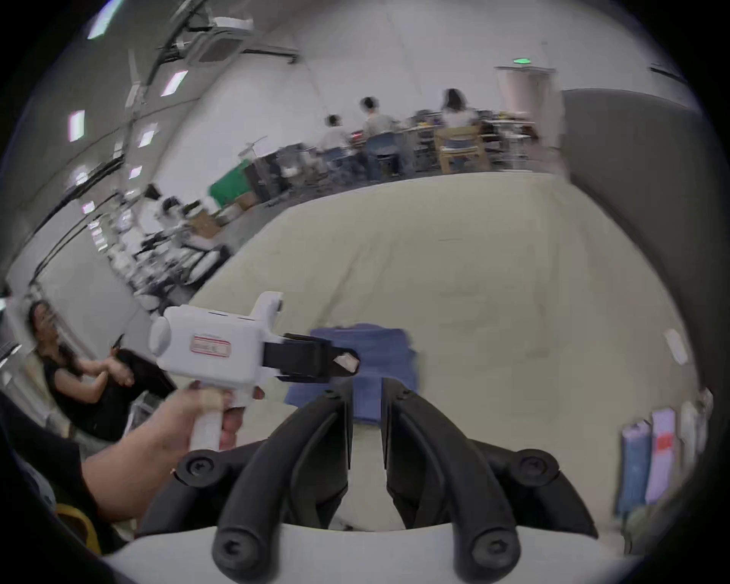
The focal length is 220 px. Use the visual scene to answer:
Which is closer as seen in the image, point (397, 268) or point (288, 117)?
point (397, 268)

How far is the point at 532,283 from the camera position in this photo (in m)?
0.389

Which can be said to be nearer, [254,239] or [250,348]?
[250,348]

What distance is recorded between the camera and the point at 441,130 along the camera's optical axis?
1.971 metres

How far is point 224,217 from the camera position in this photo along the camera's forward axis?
6036mm

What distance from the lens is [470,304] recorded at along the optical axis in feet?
1.354

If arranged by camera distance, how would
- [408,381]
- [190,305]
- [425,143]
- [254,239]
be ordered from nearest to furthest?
[408,381] → [190,305] → [254,239] → [425,143]

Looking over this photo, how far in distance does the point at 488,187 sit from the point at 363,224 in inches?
24.50

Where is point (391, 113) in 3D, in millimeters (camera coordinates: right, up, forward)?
(650, 4478, 4187)

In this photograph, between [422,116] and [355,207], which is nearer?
[355,207]

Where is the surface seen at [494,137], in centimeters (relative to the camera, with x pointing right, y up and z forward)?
(238.5, 286.4, 283.7)

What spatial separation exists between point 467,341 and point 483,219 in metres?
0.481

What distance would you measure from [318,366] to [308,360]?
1.3cm

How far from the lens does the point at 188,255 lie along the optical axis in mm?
2626

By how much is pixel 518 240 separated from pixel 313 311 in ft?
1.987

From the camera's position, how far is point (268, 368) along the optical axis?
0.210 meters

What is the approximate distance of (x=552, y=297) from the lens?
343 mm

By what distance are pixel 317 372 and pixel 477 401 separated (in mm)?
243

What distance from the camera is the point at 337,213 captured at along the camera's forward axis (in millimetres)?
1100

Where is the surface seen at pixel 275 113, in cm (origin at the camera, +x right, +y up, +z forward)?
(-276.3, 550.4, 475.6)

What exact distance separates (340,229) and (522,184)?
2.985 ft

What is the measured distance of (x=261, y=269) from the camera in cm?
88.0

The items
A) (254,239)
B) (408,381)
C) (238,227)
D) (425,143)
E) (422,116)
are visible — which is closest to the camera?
(408,381)
